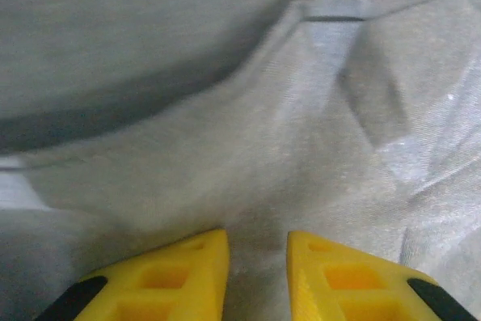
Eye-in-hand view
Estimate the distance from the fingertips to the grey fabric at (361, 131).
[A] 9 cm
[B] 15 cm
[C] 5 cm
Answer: [C] 5 cm
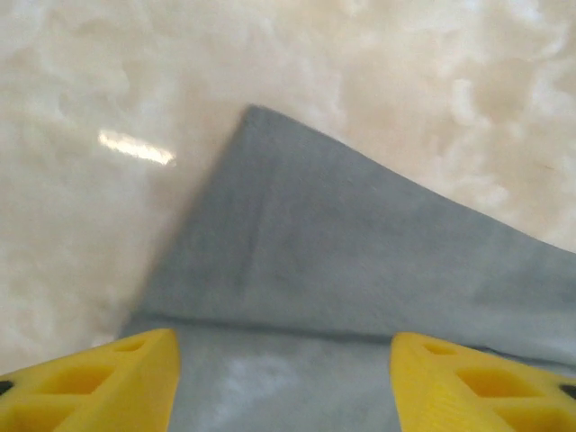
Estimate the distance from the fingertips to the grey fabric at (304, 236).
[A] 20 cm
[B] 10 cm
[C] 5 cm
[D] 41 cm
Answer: [B] 10 cm
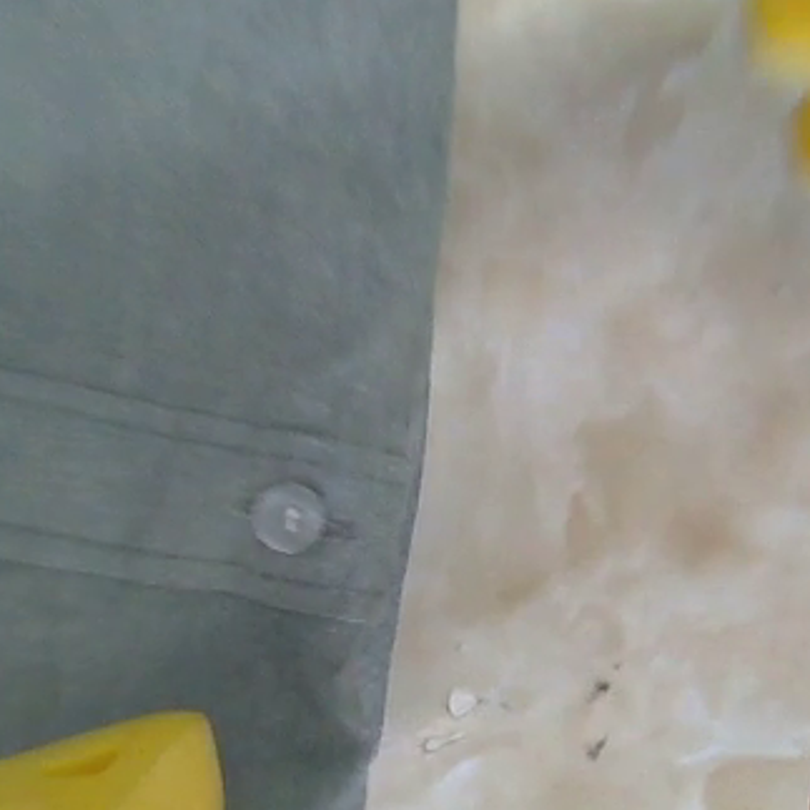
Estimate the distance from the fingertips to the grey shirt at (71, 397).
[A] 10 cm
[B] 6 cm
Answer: [A] 10 cm
